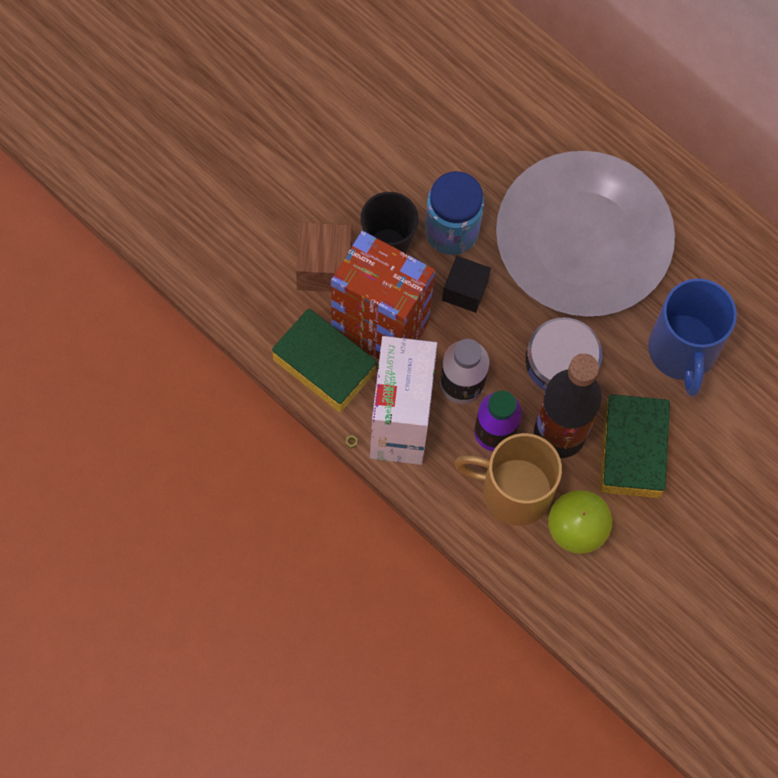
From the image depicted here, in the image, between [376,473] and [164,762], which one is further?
[164,762]

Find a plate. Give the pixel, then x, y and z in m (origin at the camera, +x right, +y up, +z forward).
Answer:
(585, 233), at (0.230, 0.182, 2.308)

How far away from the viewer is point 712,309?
2.23 metres

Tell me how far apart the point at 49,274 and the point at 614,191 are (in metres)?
1.21

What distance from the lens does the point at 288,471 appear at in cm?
311.7

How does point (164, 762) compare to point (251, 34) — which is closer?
point (251, 34)

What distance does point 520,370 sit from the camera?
7.407 ft

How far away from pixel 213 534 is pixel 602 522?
1.07m

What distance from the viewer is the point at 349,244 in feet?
7.34

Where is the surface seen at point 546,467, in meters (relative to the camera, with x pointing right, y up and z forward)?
(0.175, -0.088, 2.192)

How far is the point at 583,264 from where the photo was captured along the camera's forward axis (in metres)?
2.30

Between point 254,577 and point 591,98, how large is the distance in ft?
3.44

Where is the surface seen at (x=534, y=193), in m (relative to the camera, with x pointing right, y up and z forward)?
(0.170, 0.230, 2.315)

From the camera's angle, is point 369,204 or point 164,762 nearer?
point 369,204

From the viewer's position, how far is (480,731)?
3.00 meters

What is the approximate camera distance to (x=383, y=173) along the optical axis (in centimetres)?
233.1

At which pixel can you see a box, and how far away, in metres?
[380,294], 2.099 metres

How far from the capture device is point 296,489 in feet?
10.20

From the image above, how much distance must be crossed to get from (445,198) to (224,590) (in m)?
1.05
